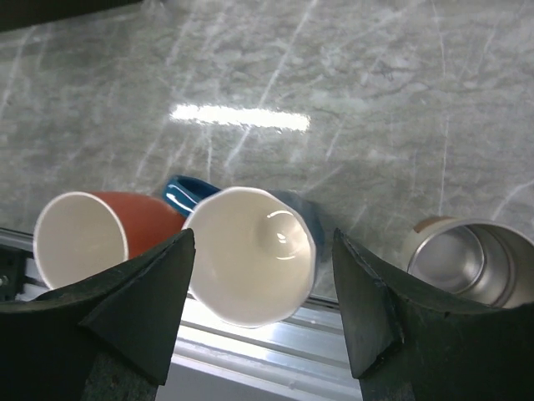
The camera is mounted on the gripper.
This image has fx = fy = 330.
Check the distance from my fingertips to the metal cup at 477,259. The fingertips are 8.1 inches from the metal cup at 477,259.
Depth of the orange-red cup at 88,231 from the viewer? 10.9 inches or so.
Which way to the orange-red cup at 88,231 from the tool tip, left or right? Left, as far as I can tell.
